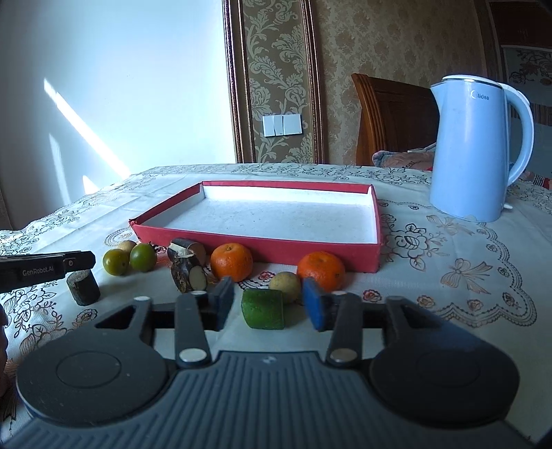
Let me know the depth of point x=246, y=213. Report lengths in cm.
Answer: 40.8cm
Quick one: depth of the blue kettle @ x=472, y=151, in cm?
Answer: 29.3cm
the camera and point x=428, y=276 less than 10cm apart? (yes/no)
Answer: no
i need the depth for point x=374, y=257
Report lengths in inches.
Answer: 9.1in
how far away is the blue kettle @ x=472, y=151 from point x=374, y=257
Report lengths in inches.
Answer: 10.3in
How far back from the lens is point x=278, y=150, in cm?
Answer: 109.1cm
